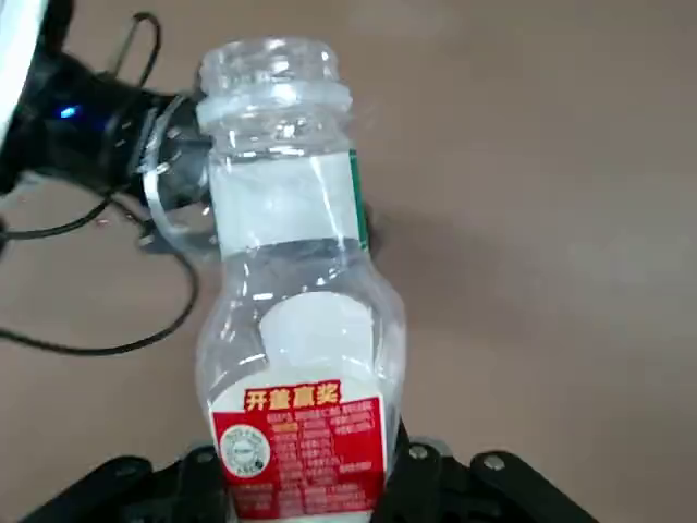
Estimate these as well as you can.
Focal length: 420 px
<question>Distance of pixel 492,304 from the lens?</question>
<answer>55.5 centimetres</answer>
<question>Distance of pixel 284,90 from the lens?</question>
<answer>9.9 centimetres</answer>
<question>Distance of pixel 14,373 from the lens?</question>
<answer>66.6 centimetres</answer>
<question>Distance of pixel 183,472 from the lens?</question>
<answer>10.0 centimetres</answer>
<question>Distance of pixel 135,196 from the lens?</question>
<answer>26.7 centimetres</answer>
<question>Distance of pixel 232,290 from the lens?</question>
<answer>10.3 centimetres</answer>
